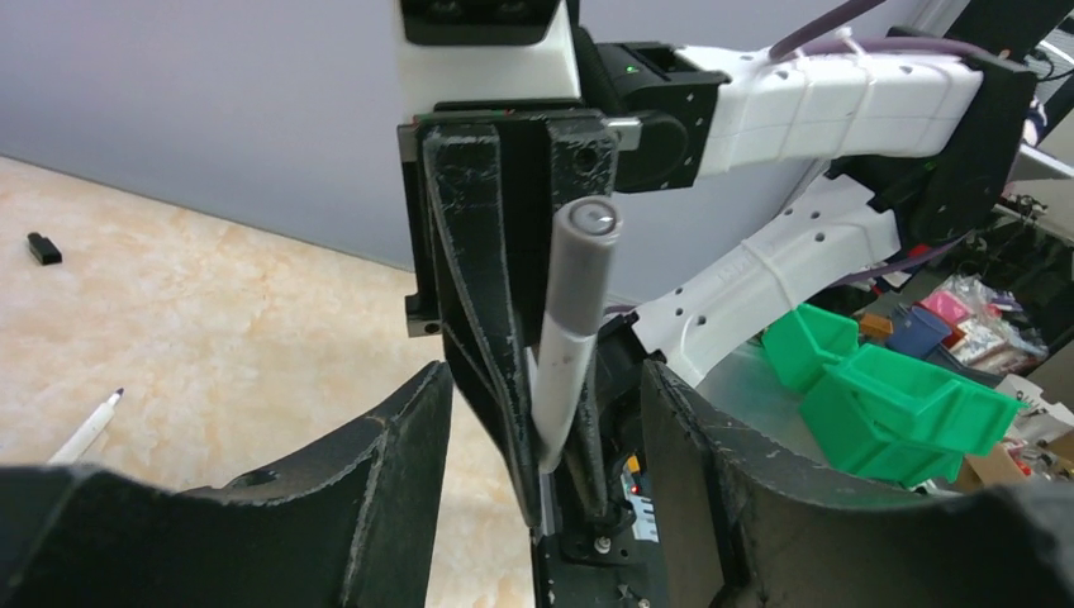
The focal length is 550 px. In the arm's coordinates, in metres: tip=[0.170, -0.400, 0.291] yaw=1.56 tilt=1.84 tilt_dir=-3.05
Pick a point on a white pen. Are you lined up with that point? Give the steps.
White pen: at (88, 433)
Going straight down, the gripper lands at: (543, 380)
Offset right in the picture ~ -0.225 m
Offset up in the picture ~ 0.135 m, after correcting for the viewing angle (in raw pixels, the point is below the landing spot)
Picture right, in the arm's axes = (cos(yaw), sin(yaw)) = (cos(1.56), sin(1.56)) = (0.011, 1.000)
Picture up, in the arm's axes = (-sin(yaw), cos(yaw)) = (-1.000, 0.011)
Move = offset right * picture right + offset up * picture up = -0.225 * (0.011, 1.000) + 0.135 * (-1.000, 0.011) = (-0.137, -0.224) m
Target = tip + move = (0.170, -0.400) + (-0.137, -0.224) = (0.033, -0.624) m
Length of the move = sqrt((-0.137)**2 + (-0.224)**2) = 0.263 m
Lined up (within 0.02 m)? 0.263 >= 0.02, so no
